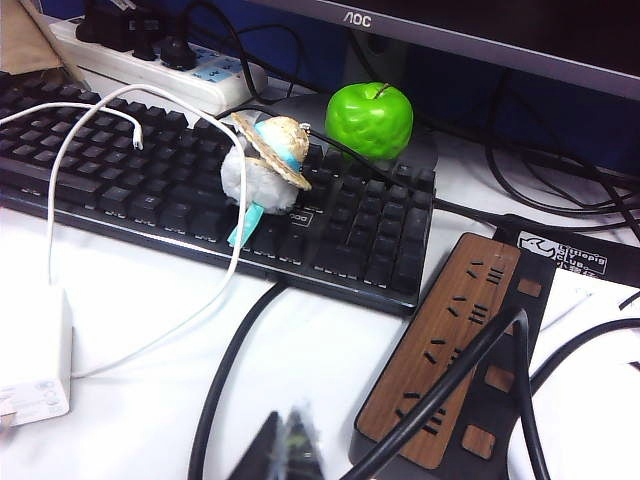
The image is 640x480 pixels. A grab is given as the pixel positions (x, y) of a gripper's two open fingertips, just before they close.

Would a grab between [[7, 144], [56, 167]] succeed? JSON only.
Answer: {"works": false, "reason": "finger_hits_object"}

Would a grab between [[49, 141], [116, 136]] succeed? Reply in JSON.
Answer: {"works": true}

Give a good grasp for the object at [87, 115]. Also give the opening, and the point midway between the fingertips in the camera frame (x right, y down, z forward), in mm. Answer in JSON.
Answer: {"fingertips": [[67, 130], [107, 141]], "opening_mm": 36, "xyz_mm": [-192, -83, 369]}

